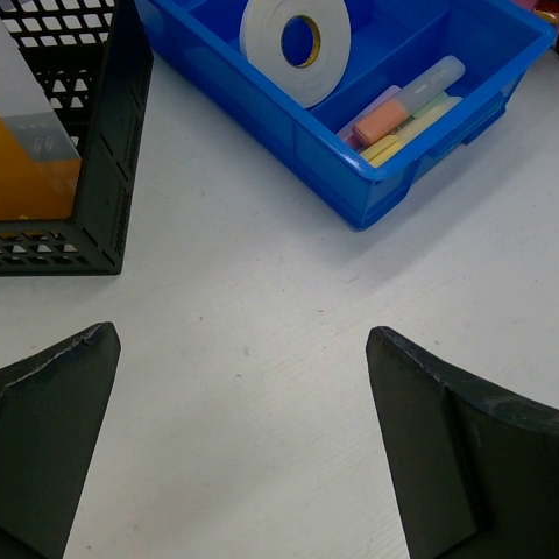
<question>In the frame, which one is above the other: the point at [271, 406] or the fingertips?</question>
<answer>the fingertips</answer>
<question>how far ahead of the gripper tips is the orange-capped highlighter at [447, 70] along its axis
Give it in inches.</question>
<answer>12.2 inches</answer>
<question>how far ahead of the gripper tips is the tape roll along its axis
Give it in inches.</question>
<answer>12.5 inches</answer>
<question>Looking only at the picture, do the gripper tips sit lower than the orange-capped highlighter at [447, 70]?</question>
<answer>yes</answer>
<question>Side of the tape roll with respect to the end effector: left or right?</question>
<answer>right</answer>
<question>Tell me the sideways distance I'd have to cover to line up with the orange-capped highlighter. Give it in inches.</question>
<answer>6.6 inches to the right</answer>
